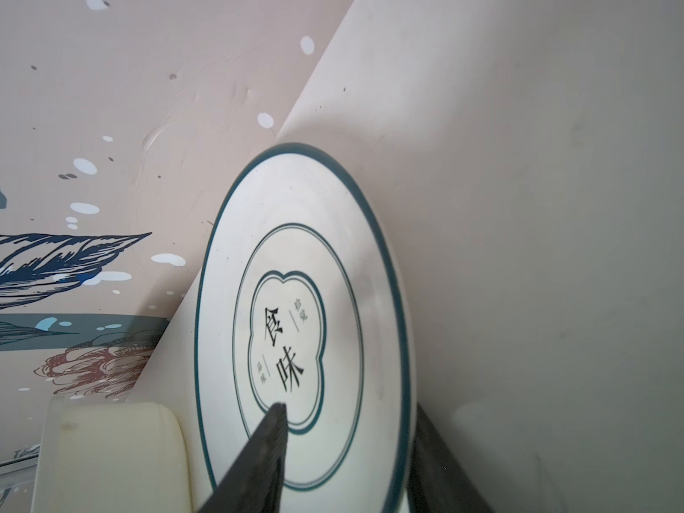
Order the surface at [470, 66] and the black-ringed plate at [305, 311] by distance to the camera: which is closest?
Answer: The surface at [470, 66].
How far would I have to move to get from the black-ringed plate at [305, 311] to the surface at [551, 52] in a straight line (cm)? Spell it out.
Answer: Twelve centimetres.
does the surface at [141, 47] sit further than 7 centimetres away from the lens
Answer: Yep.
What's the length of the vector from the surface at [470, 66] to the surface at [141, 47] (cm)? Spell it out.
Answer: Sixteen centimetres.
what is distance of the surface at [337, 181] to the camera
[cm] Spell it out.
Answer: Twelve centimetres.
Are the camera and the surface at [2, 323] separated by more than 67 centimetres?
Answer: Nope.
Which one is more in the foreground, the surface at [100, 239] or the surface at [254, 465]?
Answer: The surface at [254, 465].
